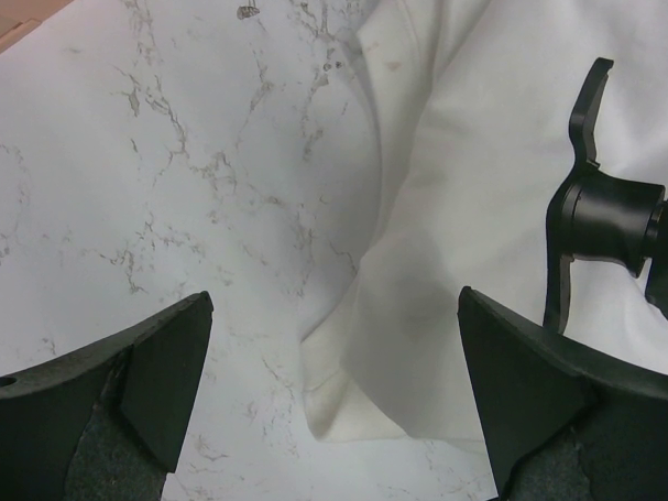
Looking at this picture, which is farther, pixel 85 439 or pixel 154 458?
pixel 154 458

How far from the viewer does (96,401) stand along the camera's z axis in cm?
8.0

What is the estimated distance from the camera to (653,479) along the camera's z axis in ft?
0.200

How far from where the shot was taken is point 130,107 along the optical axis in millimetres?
218

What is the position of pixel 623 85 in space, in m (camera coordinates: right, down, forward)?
(0.110, -0.063, 0.161)

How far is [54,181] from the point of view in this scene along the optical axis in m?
0.234

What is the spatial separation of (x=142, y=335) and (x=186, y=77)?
153 millimetres

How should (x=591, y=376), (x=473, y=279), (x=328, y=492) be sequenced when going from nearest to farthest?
(x=591, y=376) → (x=473, y=279) → (x=328, y=492)

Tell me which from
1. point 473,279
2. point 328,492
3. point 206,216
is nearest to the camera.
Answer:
point 473,279

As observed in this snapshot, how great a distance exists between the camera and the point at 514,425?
103 mm

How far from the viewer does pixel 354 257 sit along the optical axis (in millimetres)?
217

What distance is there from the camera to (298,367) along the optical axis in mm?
235

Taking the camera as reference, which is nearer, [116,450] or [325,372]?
[116,450]

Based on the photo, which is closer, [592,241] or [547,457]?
[547,457]

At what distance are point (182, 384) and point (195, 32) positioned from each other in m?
0.167

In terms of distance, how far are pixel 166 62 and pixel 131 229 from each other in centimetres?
8.8

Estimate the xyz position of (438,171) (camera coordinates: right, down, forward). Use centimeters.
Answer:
(4.1, -3.1, 16.7)

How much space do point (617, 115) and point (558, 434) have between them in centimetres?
14.0

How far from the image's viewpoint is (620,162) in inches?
6.77

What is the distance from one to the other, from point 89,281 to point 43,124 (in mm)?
87

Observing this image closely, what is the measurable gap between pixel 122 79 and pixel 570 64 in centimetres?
20.4

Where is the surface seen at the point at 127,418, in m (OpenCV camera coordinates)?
(-0.044, 0.036, 0.091)

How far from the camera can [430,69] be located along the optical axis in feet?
0.631
